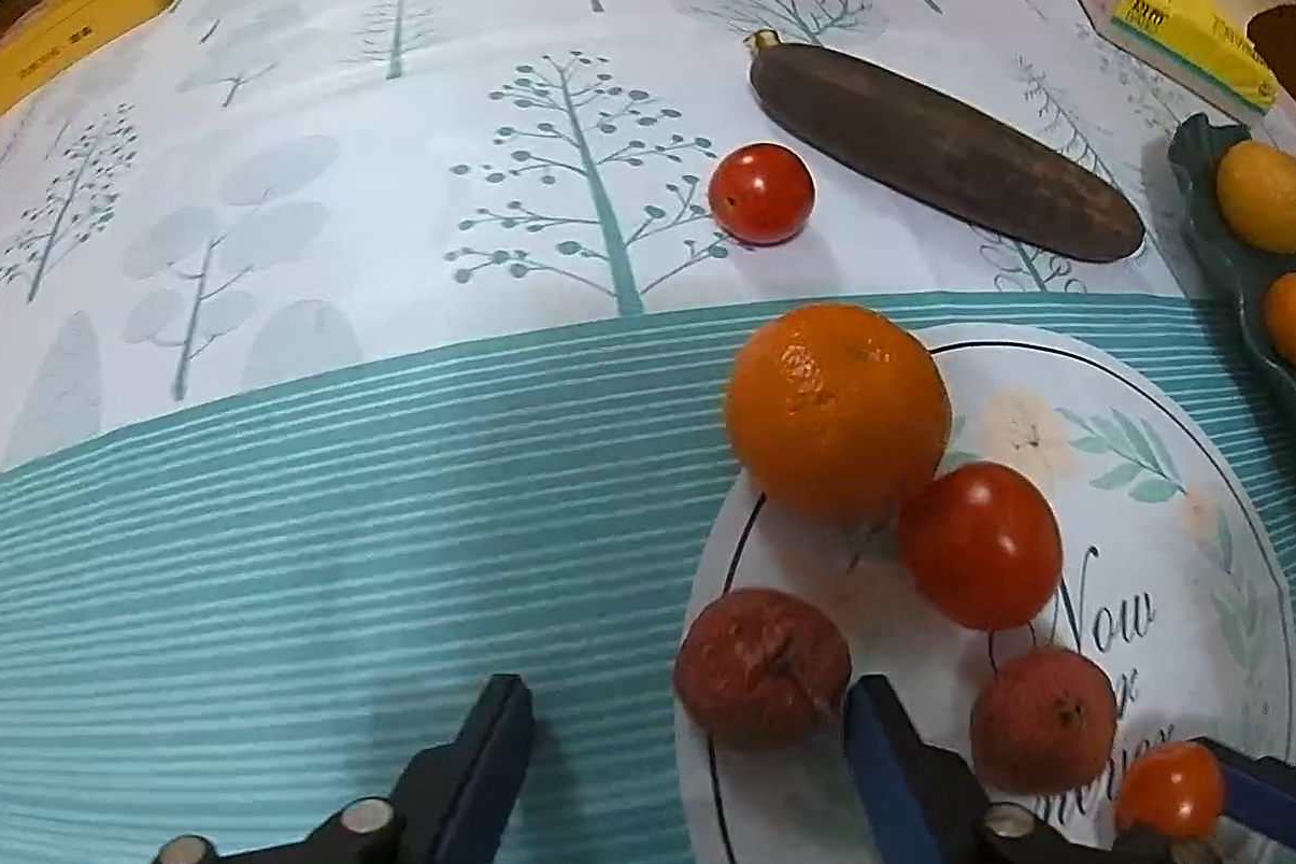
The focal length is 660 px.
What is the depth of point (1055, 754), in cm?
10.4
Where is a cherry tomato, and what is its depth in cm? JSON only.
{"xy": [757, 188], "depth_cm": 14.6}
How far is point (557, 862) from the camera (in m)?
0.114
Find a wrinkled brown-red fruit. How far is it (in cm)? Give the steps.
Position in the image: (764, 665)
Opposite edges: (679, 651), (846, 689)
Size in the image = sqrt((846 - 679)**2 + (689 - 651)**2) = 171 px
True size ~ 3.0 cm
Depth = focal length * true size / size in the image = 660 * 3.0 / 171 = 11.6 cm
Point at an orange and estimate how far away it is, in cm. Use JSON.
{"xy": [835, 402], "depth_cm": 11.3}
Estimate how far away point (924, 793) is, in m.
0.082
